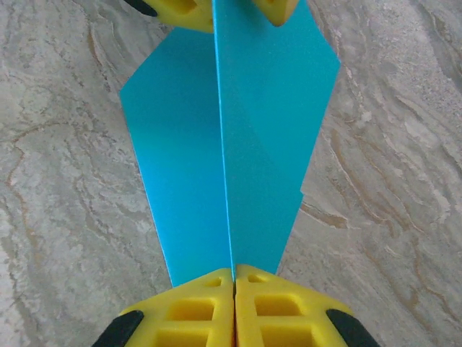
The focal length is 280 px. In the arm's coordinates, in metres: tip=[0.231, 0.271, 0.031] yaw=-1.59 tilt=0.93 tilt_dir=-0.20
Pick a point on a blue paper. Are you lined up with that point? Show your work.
Blue paper: at (198, 139)
Where the gripper would land if lowered vertically: (225, 285)
Offset right in the picture ≈ -0.014 m
Offset up in the picture ≈ 0.060 m
Picture right, in the arm's axes = (cos(yaw), sin(yaw)) = (cos(-1.59), sin(-1.59)) = (-0.019, -1.000)
Picture up, in the arm's axes = (-sin(yaw), cos(yaw)) = (1.000, -0.019)
Move = offset right * picture right + offset up * picture up = -0.014 * (-0.019, -1.000) + 0.060 * (1.000, -0.019) = (0.060, 0.013) m
Goal = tip + move = (0.231, 0.271) + (0.060, 0.013) = (0.291, 0.284) m
Distance to move = sqrt(0.060^2 + 0.013^2) = 0.061 m
Lined up (within 0.02 m)? 0.061 >= 0.02, so no
